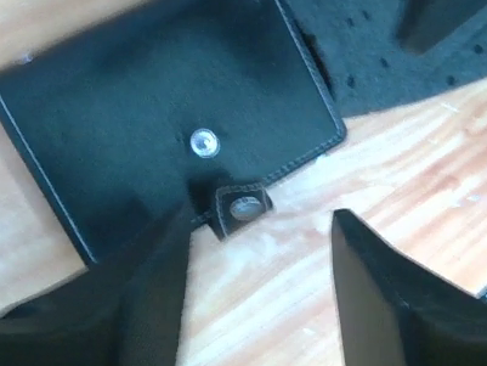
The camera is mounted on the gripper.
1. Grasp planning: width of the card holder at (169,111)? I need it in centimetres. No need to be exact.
10 centimetres.
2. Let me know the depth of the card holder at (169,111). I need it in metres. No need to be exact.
0.17 metres.
